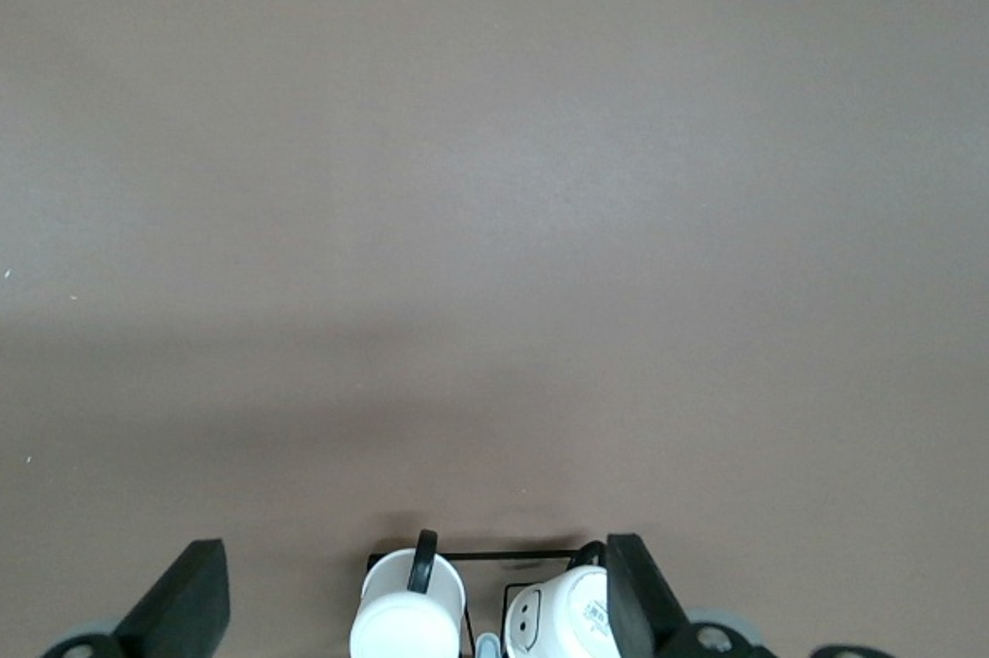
1. Give the horizontal offset in the image from the fingertips to the cup @ [408, 625]. No need to be exact.
28 mm to the left
2. Determine, in the wrist camera frame, whether the TCP must shift up or down to point straight at the cup @ [408, 625].
Down
3. Would a 100 mm advance of the TCP along its approach vector fall short of the cup @ [408, 625]? (yes/no)
Yes
